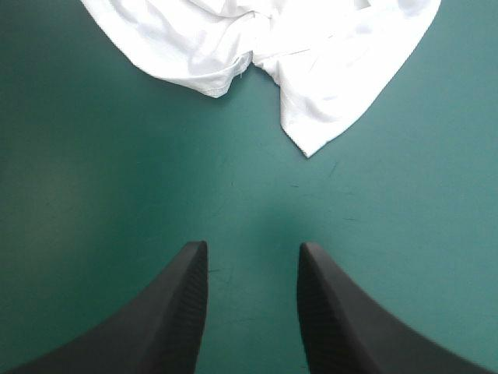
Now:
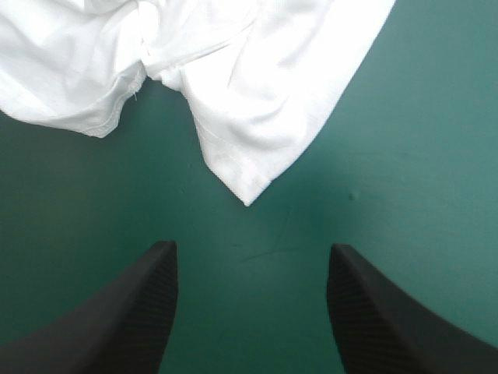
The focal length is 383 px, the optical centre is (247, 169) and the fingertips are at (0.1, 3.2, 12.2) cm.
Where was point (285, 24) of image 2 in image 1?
[352, 39]
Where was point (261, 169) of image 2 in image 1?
[320, 134]
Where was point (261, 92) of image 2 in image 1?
[329, 81]
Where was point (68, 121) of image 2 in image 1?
[199, 80]
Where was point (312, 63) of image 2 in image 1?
[366, 65]
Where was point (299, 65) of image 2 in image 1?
[358, 66]
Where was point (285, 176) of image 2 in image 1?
[335, 141]
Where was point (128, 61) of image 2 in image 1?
[244, 50]
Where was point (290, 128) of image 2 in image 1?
[344, 109]
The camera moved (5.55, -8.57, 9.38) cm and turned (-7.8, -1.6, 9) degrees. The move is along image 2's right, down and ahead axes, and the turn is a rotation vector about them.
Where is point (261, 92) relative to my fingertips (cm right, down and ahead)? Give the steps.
Same point in image 1: (329, 81)
Lens distortion: small
With the camera's turn undone = (329, 81) rotated by (7.8, 1.6, -9) degrees = (324, 10)
Disparity in y = 10 - 92 = -82 px
Pixels from centre = 10 - 169 = -159 px
Depth = (focal length * move down - pixels from centre * move ahead) / disparity = (383 * (-8.57) - (-159) * 9.38) / (-82) = (-3282.31 - (-1491.42)) / (-82) = -1790.89 / (-82) = 21.8 cm
Right of the camera = (x - centre x) * depth / focal length = (261 - 247) * 21.8 / 383 = 0.8 cm
Down from the camera = (y - centre y) * depth / focal length = (92 - 169) * 21.8 / 383 = -4.4 cm
Offset = (right, down, depth) - fingertips = (0.8, -4.4, 21.8) - (0.1, 3.2, 12.2) = (0.7, -7.6, 9.6) cm
Is that point where the fingertips would close? no
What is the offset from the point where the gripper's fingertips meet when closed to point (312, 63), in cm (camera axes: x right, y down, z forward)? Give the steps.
Same point in image 1: (366, 65)
Lens distortion: small
With the camera's turn undone = (366, 65) rotated by (7.8, 1.6, -9) degrees = (361, -14)
Disparity in y = -14 - 63 = -77 px
Pixels from centre = -14 - 169 = -183 px
Depth = (focal length * move down - pixels from centre * move ahead) / disparity = (383 * (-8.57) - (-183) * 9.38) / (-77) = (-3282.31 - (-1716.54)) / (-77) = -1565.77 / (-77) = 20.3 cm
Right of the camera = (x - centre x) * depth / focal length = (312 - 247) * 20.3 / 383 = 3.4 cm
Down from the camera = (y - centre y) * depth / focal length = (63 - 169) * 20.3 / 383 = -5.6 cm
Offset = (right, down, depth) - fingertips = (3.4, -5.6, 20.3) - (0.1, 3.2, 12.2) = (3.3, -8.8, 8.1) cm
Is that point where the fingertips would close? no
